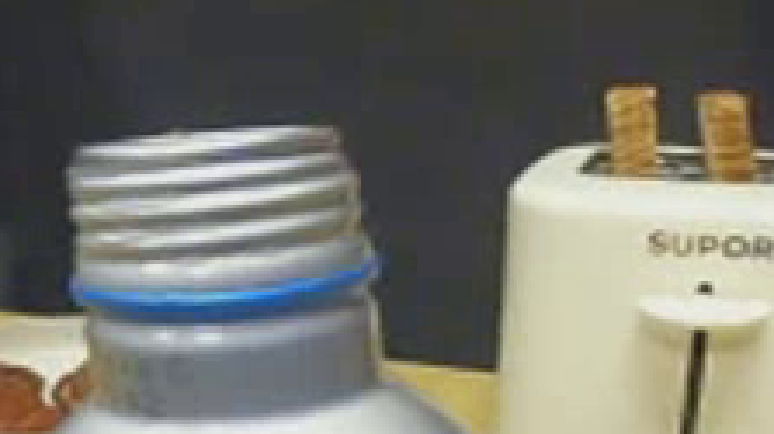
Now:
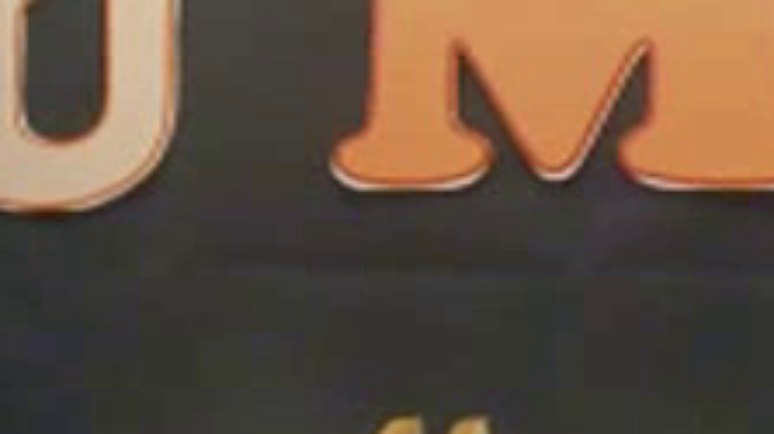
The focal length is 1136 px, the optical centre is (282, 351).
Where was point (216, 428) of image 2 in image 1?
[377, 140]
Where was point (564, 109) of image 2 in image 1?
out of view
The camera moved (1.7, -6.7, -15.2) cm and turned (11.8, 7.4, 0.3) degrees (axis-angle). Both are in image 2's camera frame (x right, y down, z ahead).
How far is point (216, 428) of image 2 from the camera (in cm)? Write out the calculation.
Same point in image 1: (377, 140)
Lens distortion: too large to triangulate
Depth ≈ 89.3 cm
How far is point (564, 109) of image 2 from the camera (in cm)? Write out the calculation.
Same point in image 1: out of view, so can't triangulate
Depth ≈ 76.1 cm
